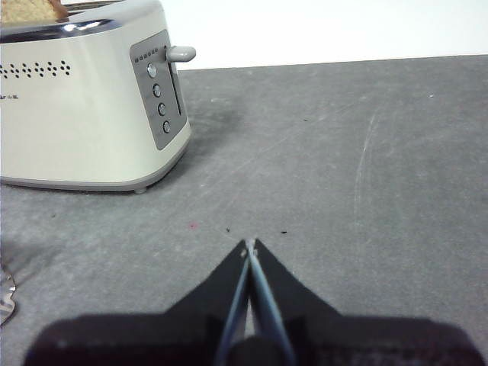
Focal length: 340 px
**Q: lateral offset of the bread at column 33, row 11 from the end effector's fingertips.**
20.8 centimeters to the left

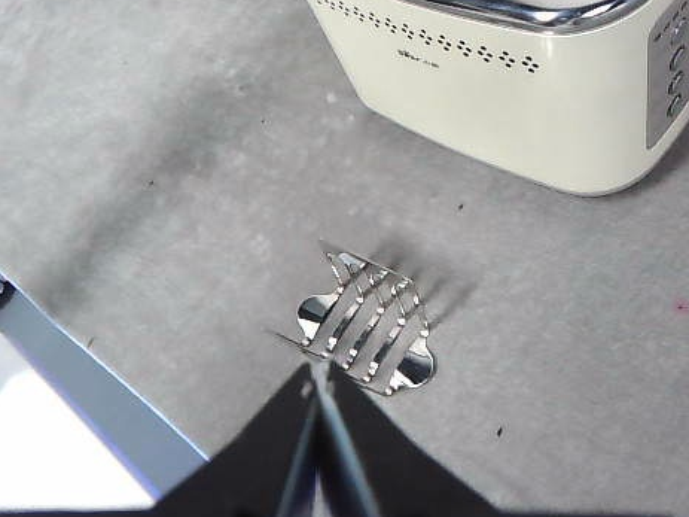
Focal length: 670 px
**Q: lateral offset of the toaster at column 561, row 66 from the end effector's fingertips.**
11.9 centimeters to the right

